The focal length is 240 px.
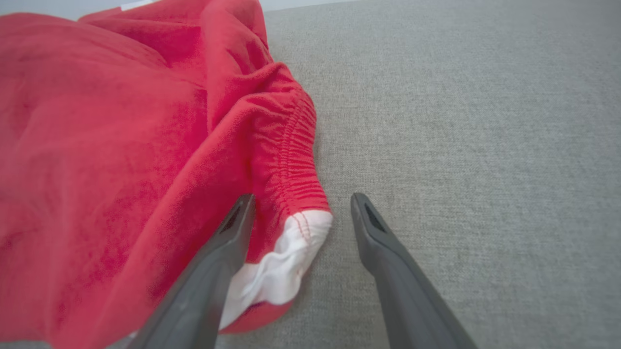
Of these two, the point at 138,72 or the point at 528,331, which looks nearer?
the point at 528,331

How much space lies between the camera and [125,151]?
0.350 feet

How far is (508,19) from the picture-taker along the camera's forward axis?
0.200m

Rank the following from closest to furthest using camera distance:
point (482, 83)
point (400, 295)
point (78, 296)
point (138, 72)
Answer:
1. point (400, 295)
2. point (78, 296)
3. point (138, 72)
4. point (482, 83)

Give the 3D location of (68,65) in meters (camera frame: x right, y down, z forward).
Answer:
(-0.116, -0.052, 0.115)

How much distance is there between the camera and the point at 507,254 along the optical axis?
9.0 cm

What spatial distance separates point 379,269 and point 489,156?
89mm

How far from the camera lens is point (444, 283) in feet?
0.290

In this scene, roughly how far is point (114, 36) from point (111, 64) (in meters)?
0.024

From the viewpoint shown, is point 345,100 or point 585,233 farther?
point 345,100

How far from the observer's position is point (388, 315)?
0.065 meters

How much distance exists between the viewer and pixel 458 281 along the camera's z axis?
88 mm

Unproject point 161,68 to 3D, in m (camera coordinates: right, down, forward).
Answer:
(-0.087, -0.061, 0.145)

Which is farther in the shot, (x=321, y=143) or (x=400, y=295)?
(x=321, y=143)

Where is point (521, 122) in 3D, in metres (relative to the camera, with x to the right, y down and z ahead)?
(0.113, -0.028, 0.127)

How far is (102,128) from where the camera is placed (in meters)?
0.110

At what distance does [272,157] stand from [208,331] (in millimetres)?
69

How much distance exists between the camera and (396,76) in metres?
0.163

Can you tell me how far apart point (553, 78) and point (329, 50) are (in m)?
0.149

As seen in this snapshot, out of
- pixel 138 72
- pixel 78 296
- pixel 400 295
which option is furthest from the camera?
pixel 138 72

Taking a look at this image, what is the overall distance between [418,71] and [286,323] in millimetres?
168

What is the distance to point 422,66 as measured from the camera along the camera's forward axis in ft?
0.549

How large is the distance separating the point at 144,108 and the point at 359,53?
0.486ft
